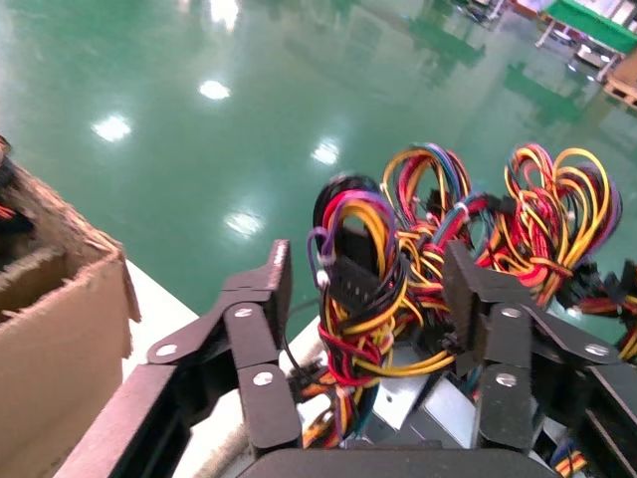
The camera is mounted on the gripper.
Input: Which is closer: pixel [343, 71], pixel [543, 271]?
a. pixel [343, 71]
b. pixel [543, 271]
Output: b.
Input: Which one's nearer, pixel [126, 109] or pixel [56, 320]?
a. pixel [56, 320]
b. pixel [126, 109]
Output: a.
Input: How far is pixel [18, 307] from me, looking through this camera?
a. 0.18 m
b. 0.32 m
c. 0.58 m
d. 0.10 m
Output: b.
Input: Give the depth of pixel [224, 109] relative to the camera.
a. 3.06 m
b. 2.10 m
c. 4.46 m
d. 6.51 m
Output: b.
